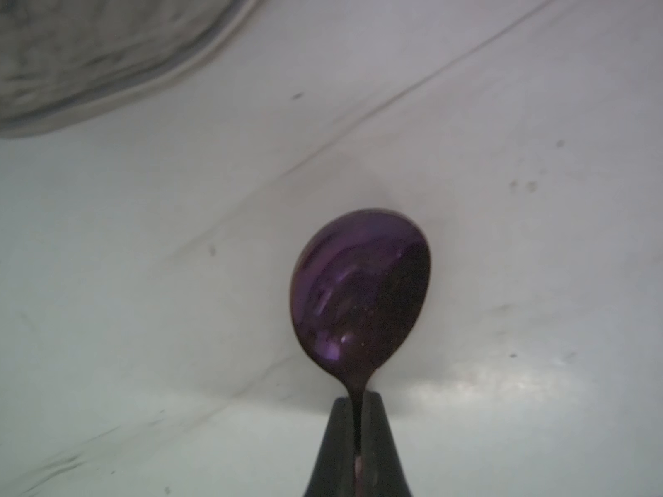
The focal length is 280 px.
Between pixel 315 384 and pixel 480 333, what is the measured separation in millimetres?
56

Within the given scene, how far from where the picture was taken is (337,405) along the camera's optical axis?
0.079 meters

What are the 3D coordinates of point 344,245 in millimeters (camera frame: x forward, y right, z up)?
(80, 4, 1)

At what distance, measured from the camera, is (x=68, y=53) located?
0.264 ft

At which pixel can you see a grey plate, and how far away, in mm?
(43, 65), 82 mm

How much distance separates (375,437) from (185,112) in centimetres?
9.6

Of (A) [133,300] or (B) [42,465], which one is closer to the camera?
(A) [133,300]

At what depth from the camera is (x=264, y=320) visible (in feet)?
0.303

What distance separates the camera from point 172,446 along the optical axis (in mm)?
108

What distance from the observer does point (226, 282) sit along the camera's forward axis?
3.58 inches

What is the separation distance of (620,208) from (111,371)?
0.168 metres

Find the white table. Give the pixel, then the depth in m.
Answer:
[107, 301], 0.096 m

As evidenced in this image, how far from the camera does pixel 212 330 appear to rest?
0.095 metres

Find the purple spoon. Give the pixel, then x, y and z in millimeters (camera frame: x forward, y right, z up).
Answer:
[358,293], at (82, 8, -12)

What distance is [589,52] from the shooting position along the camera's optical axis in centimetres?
6.6

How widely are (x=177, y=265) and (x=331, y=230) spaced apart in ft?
0.170

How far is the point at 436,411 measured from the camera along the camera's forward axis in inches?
3.65

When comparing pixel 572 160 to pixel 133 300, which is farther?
pixel 133 300

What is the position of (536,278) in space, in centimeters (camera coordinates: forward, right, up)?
(8.0, 6.0, -0.8)
